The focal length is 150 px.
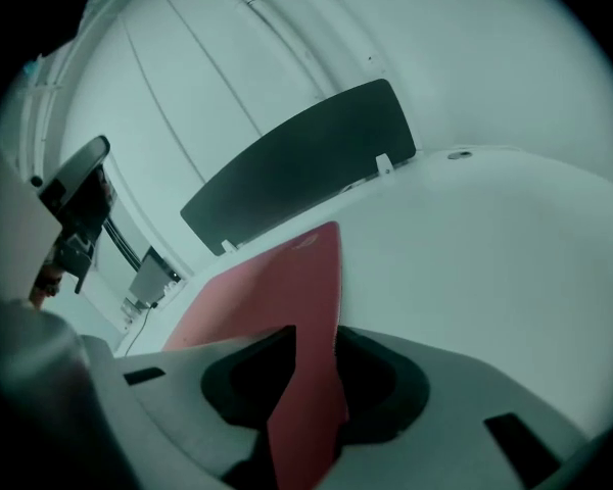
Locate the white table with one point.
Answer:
(498, 254)

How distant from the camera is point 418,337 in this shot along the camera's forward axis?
3.76 inches

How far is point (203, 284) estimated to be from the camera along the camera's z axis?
45.9 cm

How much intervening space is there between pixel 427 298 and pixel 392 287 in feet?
0.123

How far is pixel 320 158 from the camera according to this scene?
0.385 meters

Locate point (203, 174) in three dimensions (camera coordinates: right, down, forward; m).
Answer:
(-0.412, -0.283, 0.526)

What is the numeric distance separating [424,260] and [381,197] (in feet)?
0.662

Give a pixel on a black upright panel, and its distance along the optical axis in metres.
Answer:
[304,162], 0.393 metres

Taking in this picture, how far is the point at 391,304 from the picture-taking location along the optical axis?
13.1 centimetres

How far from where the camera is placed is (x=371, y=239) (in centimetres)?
22.1

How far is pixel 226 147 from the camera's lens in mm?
480

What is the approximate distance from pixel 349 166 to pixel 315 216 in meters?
0.172

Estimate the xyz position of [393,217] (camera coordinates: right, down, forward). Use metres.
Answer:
(0.145, -0.046, 0.231)

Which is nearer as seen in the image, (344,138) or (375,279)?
(375,279)

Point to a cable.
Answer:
(122,243)

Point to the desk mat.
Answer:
(284,285)

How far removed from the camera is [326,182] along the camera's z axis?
0.418 m

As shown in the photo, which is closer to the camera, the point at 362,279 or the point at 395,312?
the point at 395,312

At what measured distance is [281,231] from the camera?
0.452 metres

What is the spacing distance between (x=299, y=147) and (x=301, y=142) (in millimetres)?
15

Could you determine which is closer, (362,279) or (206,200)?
(362,279)
